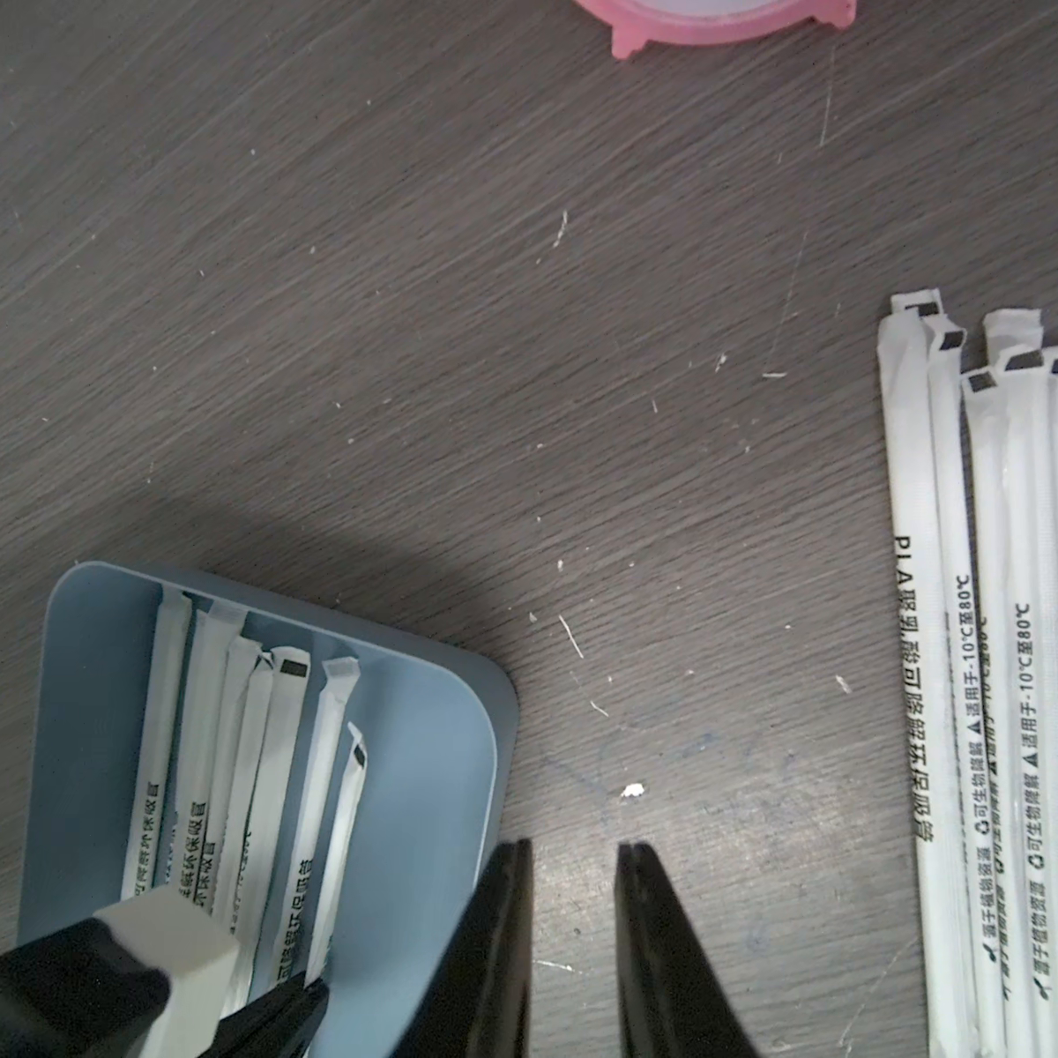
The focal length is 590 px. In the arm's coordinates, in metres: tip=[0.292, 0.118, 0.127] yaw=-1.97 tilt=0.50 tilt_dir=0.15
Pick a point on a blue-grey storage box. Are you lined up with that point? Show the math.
Blue-grey storage box: at (430, 707)
Spot straight below the gripper: (688, 672)
Offset right in the picture ≈ -0.098 m
Offset up in the picture ≈ -0.019 m
Picture right, in the arm's axes = (cos(yaw), sin(yaw)) = (cos(-1.97), sin(-1.97)) = (-0.389, -0.921)
Picture up, in the arm's axes = (-sin(yaw), cos(yaw)) = (0.921, -0.389)
Move = offset right × picture right + offset up × picture up = -0.098 × (-0.389, -0.921) + (-0.019) × (0.921, -0.389) = (0.021, 0.098) m
New position = tip + move = (0.292, 0.118) + (0.021, 0.098) = (0.313, 0.216) m
Distance to move = √(0.021² + 0.098²) = 0.100 m
Lined up (within 0.02 m)? 0.100 ≥ 0.02, so no
